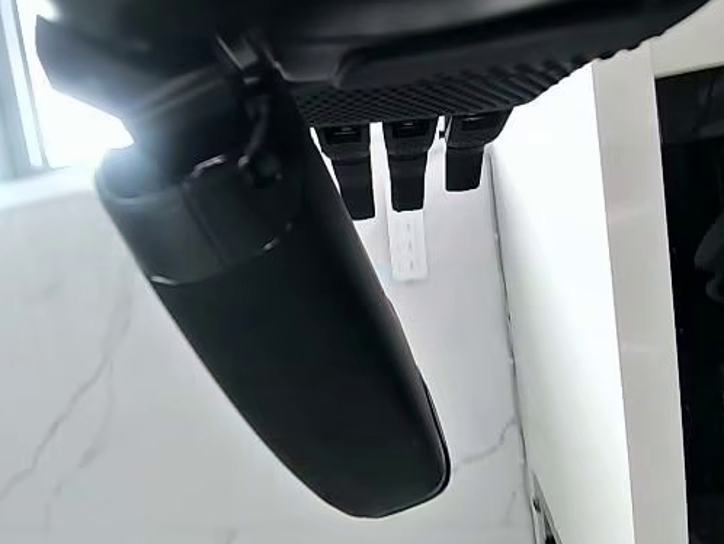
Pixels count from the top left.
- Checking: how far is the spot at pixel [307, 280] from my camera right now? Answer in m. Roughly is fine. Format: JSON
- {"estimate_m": 0.06}
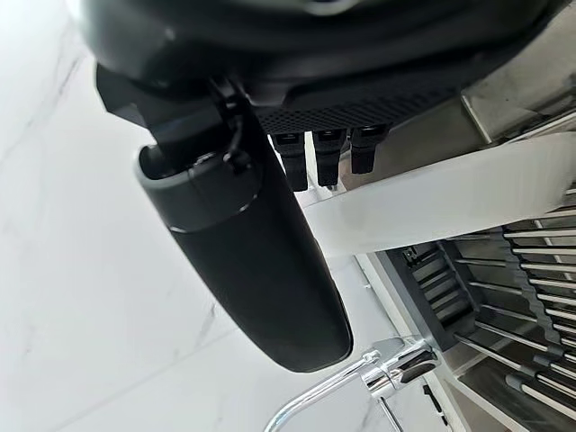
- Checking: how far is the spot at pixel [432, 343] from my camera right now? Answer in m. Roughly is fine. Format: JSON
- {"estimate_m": 0.35}
